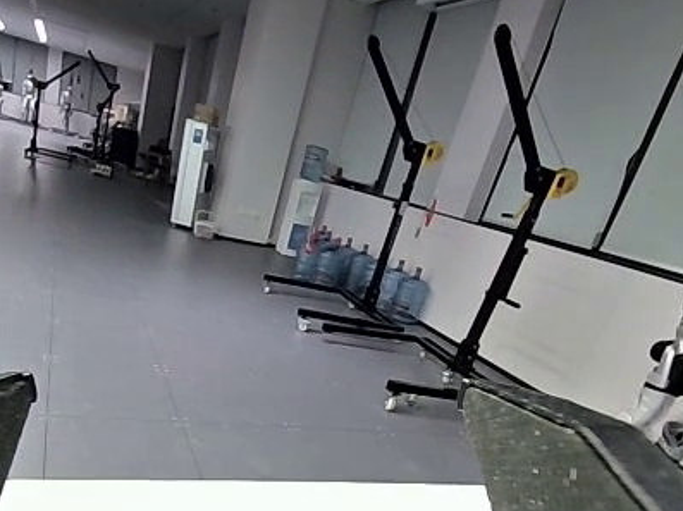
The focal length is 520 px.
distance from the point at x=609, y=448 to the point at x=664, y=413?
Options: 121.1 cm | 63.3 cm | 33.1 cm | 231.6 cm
231.6 cm

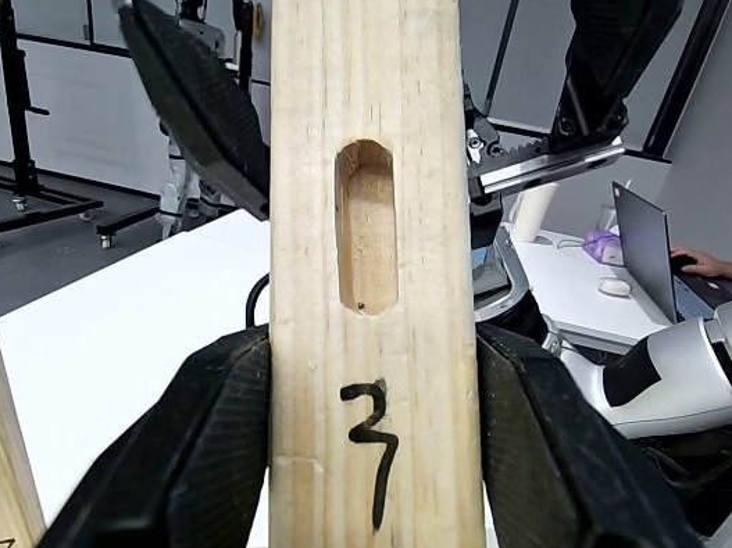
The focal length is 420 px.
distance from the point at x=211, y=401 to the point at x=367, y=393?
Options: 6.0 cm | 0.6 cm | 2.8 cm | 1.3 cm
2.8 cm

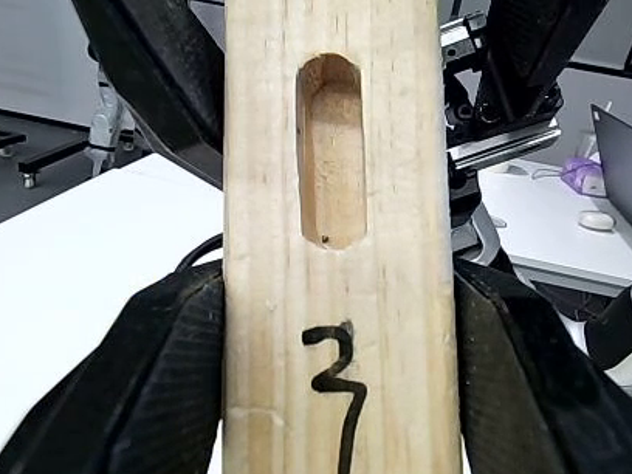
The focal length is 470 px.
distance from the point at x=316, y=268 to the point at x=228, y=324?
1.8 cm

